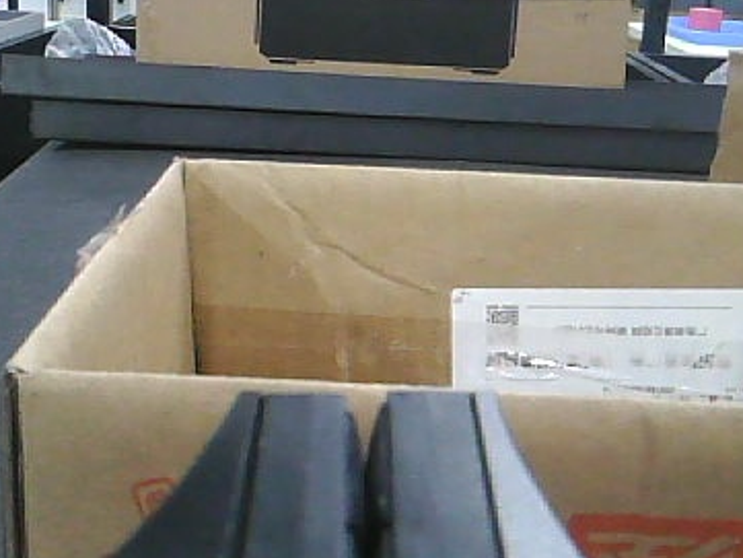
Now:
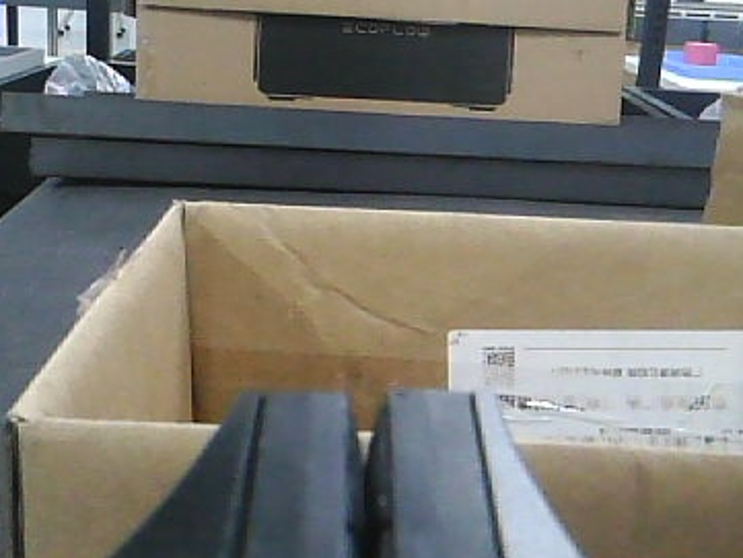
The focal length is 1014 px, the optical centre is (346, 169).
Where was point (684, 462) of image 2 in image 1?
[691, 415]
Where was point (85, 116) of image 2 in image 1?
[86, 79]
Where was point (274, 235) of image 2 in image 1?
[276, 193]
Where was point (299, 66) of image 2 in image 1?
[301, 30]
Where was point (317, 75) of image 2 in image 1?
[319, 38]
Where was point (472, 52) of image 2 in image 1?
[475, 15]
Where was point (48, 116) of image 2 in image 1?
[48, 79]
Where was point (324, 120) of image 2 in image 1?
[326, 83]
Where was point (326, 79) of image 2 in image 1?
[328, 42]
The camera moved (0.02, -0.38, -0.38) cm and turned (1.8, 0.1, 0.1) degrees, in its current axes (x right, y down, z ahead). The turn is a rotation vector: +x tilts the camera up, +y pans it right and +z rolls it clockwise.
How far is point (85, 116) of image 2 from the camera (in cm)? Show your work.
In image 1: (86, 79)
Lens distortion: small
With the camera's turn undone = (86, 79) rotated by (-1.8, -0.1, -0.1) degrees = (85, 111)
Parallax in y = 111 - 116 = -5 px, too small to triangulate
Estimated depth ≈ 92.7 cm
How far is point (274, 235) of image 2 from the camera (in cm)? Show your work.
In image 1: (276, 193)
Lens distortion: small
With the camera's turn undone = (276, 193) rotated by (-1.8, -0.1, -0.1) degrees = (274, 225)
Parallax in y = 225 - 235 = -10 px
Pixels from centre = 225 - 169 = 56 px
Depth = (focal length · move down - pixels from centre · move ahead) / parallax = (1014 · (-0.38) - 56 · (-0.38)) / (-10) = (-385.32 - (-21.28)) / (-10) = -364.04 / (-10) = 36.4 cm
